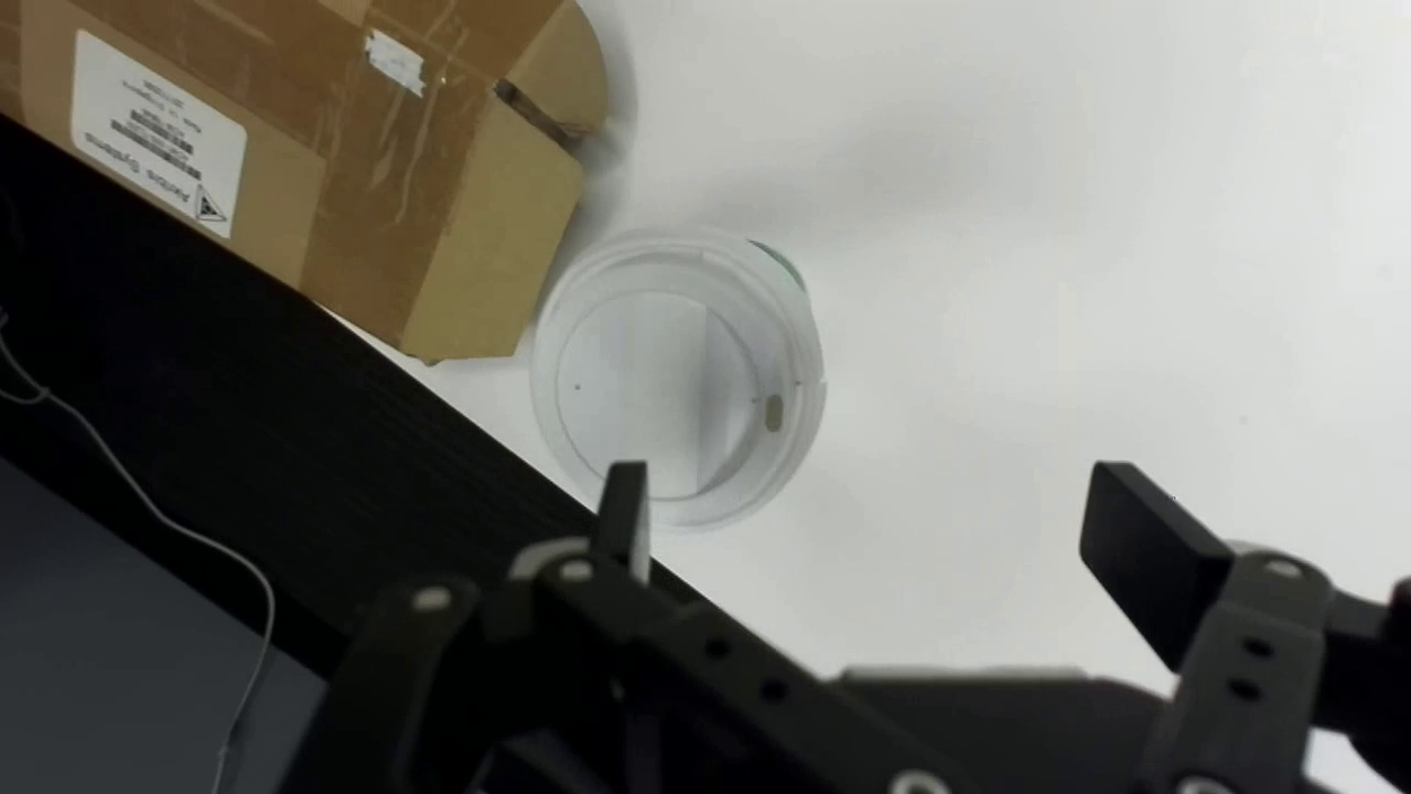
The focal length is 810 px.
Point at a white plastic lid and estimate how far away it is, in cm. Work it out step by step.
Position in the image: (678, 351)
Edge pixels: (679, 231), (679, 526)
Apparent size = 526 − 231 = 295 px
True size ≈ 8.8 cm
Depth = focal length × true size / apparent size = 810 × 8.8 / 295 = 24.2 cm
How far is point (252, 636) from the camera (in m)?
1.409
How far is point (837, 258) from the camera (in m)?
0.325
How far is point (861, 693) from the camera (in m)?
0.091
